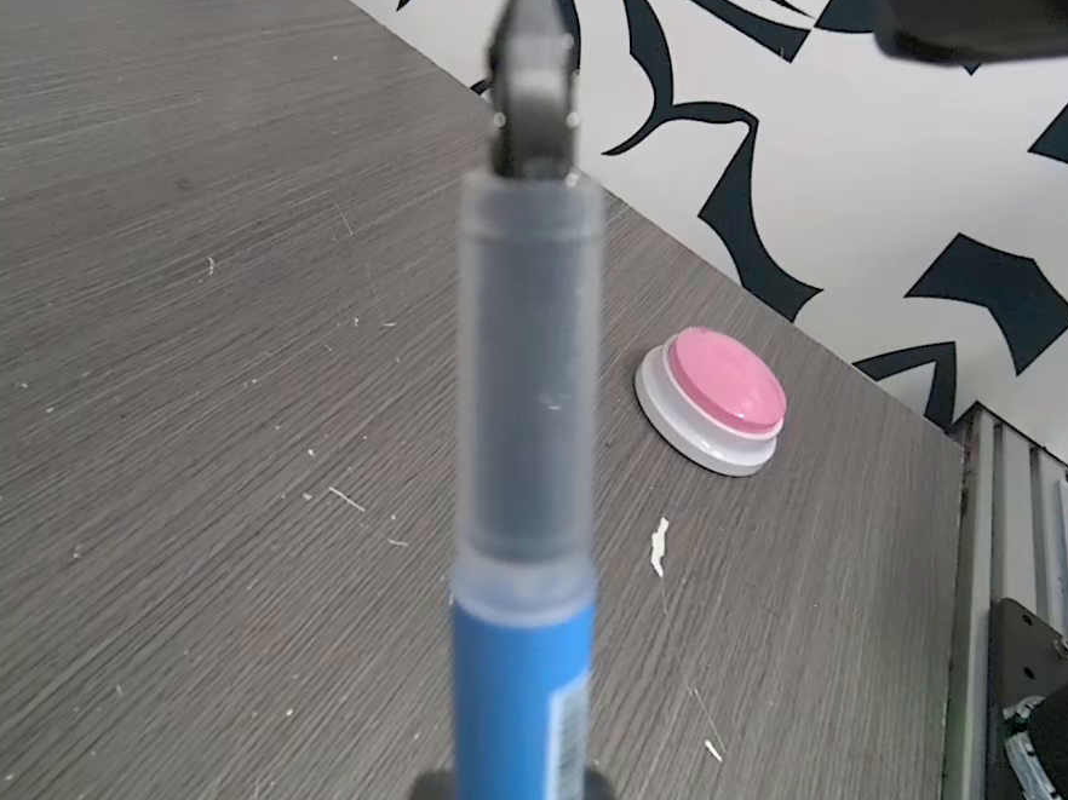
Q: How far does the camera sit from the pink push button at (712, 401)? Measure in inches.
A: 17.0 inches from the camera.
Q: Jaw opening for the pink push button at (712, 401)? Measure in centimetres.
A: roughly 8.0 centimetres
